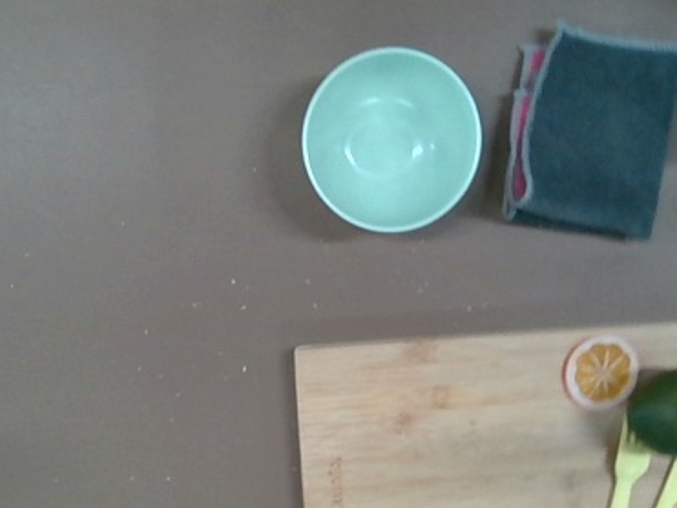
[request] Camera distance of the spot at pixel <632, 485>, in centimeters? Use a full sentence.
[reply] Seen from the camera, the spot at pixel <632, 485> lies at a depth of 56.0 centimeters.
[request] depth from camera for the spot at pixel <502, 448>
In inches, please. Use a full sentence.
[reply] The spot at pixel <502, 448> is at a depth of 21.7 inches.
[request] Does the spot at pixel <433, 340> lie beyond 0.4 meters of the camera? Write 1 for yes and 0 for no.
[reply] 1
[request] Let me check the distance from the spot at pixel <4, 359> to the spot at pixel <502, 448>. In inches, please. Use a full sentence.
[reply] Taking depth into account, the spot at pixel <4, 359> and the spot at pixel <502, 448> are 15.6 inches apart.
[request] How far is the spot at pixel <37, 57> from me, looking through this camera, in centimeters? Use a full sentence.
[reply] In camera coordinates, the spot at pixel <37, 57> has a depth of 51.2 centimeters.
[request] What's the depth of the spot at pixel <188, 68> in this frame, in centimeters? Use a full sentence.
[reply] In this image, the depth of the spot at pixel <188, 68> is roughly 52.2 centimeters.
